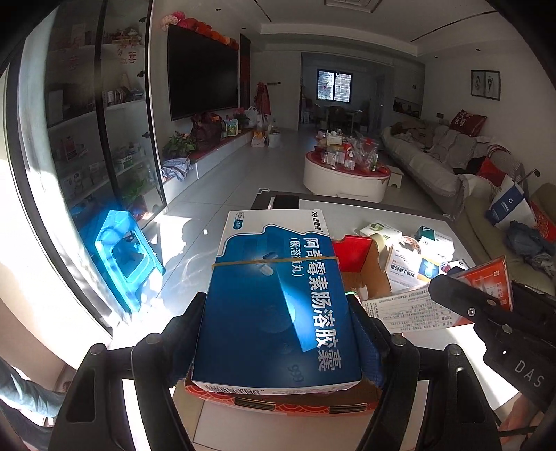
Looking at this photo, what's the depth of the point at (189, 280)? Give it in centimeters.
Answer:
105.3
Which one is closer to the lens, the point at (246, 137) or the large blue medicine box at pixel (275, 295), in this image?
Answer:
large blue medicine box at pixel (275, 295)
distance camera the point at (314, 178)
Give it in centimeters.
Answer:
158.5
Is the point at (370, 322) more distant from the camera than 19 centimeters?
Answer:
no
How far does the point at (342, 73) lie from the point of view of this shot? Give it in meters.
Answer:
3.651
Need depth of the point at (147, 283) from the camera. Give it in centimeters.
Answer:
100.7
